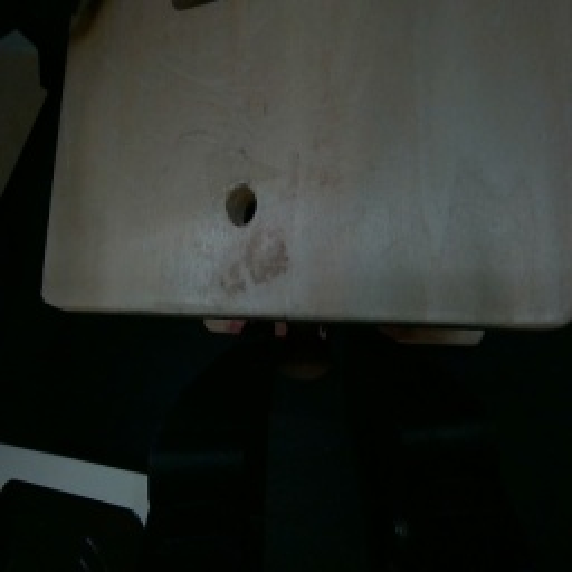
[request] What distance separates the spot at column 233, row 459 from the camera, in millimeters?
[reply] 70 mm.
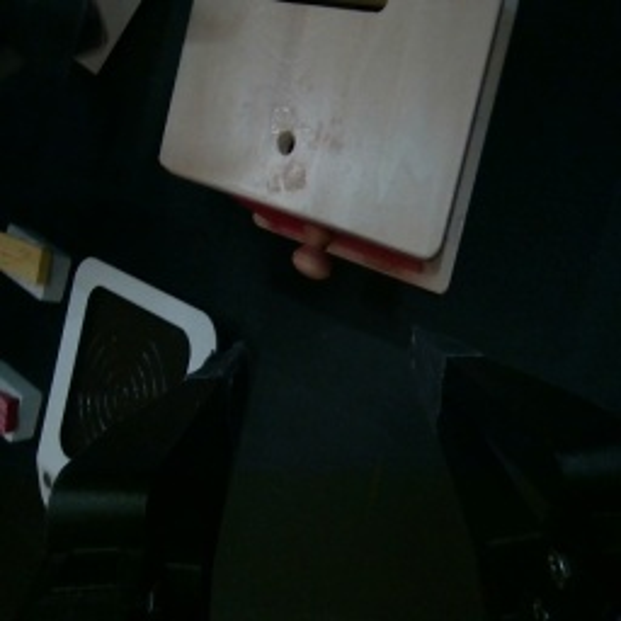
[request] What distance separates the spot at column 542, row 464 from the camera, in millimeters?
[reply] 75 mm.
